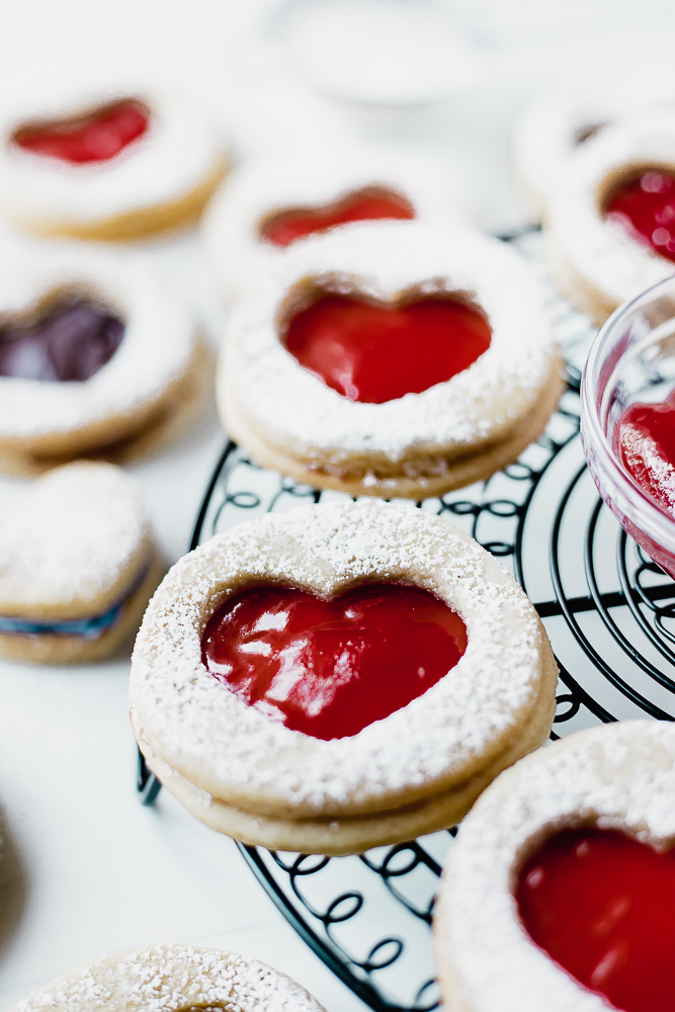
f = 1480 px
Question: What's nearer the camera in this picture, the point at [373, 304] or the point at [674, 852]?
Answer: The point at [674, 852]

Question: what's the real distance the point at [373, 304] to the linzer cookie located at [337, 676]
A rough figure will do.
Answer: 90 millimeters

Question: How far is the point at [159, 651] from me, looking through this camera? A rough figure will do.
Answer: 228 millimeters

